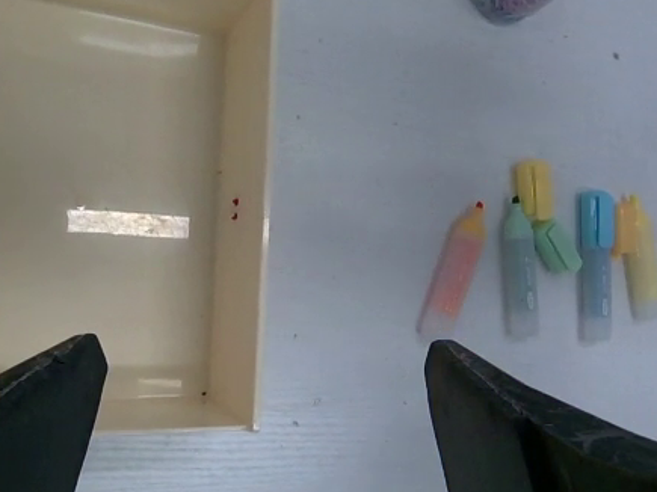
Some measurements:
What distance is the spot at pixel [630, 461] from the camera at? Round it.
~7 centimeters.

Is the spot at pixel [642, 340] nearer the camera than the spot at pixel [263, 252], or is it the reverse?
The spot at pixel [263, 252].

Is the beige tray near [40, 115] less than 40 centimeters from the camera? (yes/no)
Yes.

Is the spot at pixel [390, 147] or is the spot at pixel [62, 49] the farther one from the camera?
The spot at pixel [390, 147].

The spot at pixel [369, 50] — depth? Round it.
~41 centimeters.

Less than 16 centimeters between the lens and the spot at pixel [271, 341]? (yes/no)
No.

